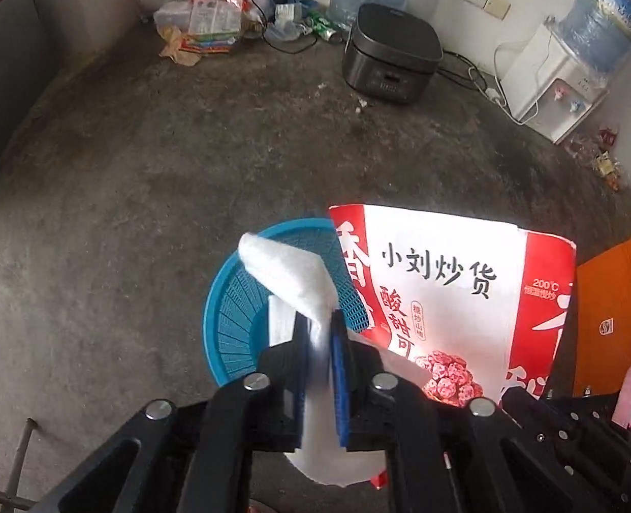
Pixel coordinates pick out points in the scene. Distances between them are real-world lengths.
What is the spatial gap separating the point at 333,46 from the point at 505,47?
2.354 feet

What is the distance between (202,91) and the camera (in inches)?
27.17

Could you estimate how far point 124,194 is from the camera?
561 mm

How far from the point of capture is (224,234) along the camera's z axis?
573mm

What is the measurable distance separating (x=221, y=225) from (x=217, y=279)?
0.888ft

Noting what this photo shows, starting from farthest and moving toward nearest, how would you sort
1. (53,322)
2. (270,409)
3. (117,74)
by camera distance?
1. (117,74)
2. (53,322)
3. (270,409)

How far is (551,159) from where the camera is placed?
874mm

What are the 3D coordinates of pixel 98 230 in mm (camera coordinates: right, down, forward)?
(-444, -49, 526)

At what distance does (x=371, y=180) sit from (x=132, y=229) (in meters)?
0.52

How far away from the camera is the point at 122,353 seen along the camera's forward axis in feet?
1.52

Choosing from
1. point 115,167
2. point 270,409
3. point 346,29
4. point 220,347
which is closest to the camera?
point 270,409

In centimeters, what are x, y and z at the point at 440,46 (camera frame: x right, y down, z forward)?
(33.1, -55.0, 64.1)

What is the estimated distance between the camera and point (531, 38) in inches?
29.96

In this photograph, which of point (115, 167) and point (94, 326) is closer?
point (94, 326)

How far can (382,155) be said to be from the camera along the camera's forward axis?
0.70m

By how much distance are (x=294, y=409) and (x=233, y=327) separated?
29.3 centimetres

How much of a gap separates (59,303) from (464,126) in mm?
1137

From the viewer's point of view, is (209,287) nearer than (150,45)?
Yes

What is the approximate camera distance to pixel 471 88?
91.1 cm

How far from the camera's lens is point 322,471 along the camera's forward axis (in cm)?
10.2

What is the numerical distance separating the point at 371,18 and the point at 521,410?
0.88 metres

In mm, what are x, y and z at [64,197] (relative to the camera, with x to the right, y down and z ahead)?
(-573, -128, 533)

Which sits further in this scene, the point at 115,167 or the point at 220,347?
the point at 115,167
